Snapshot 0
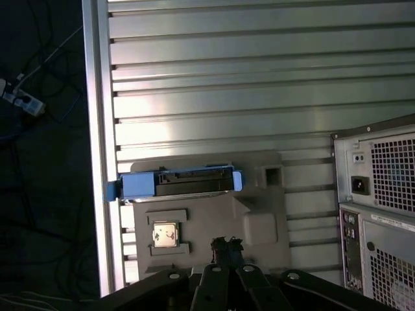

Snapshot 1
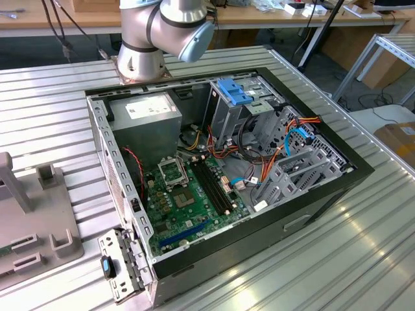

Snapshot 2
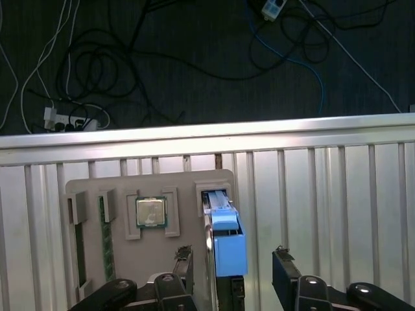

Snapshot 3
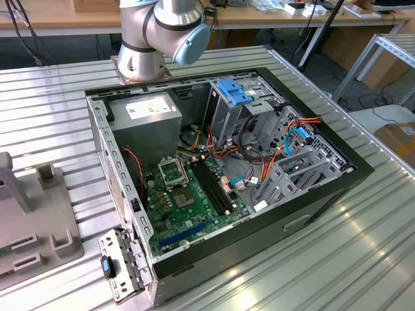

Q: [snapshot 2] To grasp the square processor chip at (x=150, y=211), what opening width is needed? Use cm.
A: The square processor chip at (x=150, y=211) has a width of 3.5 cm.
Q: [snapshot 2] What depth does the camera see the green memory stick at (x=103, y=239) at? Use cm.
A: Relative to the camera, the green memory stick at (x=103, y=239) sits at a depth of 29.0 cm.
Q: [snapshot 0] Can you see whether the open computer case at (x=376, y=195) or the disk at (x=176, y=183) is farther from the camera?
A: Given the open computer case at (x=376, y=195) and the disk at (x=176, y=183), the farther one from the lens is the open computer case.
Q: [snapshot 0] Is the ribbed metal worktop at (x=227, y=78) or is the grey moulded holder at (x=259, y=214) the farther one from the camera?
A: As for the ribbed metal worktop at (x=227, y=78) and the grey moulded holder at (x=259, y=214), the farther away is the ribbed metal worktop.
